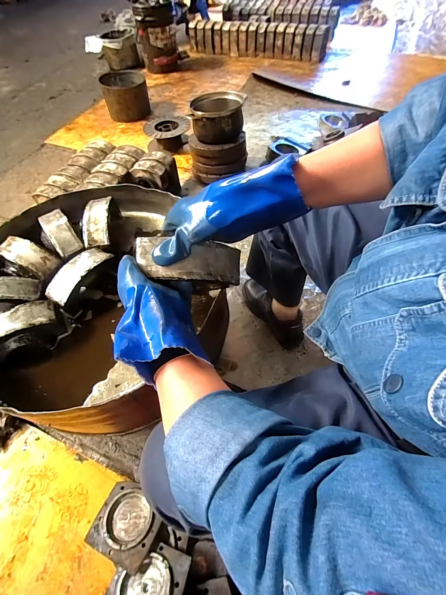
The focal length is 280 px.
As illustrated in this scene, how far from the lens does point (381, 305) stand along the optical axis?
27.1 centimetres

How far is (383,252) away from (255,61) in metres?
2.58

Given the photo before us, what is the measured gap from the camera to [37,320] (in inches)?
20.82

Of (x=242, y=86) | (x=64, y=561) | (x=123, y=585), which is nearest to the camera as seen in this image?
(x=123, y=585)

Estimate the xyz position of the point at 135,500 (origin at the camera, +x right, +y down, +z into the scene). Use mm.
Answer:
(-227, 527, 669)

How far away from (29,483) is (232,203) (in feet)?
3.03

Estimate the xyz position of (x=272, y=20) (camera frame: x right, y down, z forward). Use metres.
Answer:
(0.350, -1.993, 2.208)

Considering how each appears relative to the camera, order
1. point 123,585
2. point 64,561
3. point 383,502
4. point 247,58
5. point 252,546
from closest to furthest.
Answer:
point 383,502 < point 252,546 < point 123,585 < point 64,561 < point 247,58

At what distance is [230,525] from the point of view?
7.32 inches

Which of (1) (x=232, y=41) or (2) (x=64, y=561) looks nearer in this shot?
(2) (x=64, y=561)

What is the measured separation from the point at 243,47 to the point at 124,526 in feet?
9.55

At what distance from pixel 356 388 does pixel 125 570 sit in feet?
2.20

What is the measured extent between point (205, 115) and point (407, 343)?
3.980ft

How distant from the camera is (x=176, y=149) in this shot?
156.1 cm

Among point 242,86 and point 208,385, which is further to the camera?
point 242,86

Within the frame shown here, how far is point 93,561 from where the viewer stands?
0.63 meters

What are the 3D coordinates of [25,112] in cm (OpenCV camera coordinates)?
(-136.4, -125.2, 196.1)

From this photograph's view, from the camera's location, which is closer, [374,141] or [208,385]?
[208,385]

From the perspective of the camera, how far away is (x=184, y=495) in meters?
0.21

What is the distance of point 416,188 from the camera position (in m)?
0.24

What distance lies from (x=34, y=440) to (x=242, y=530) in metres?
0.87

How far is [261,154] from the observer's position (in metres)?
1.52

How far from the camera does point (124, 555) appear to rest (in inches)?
23.11
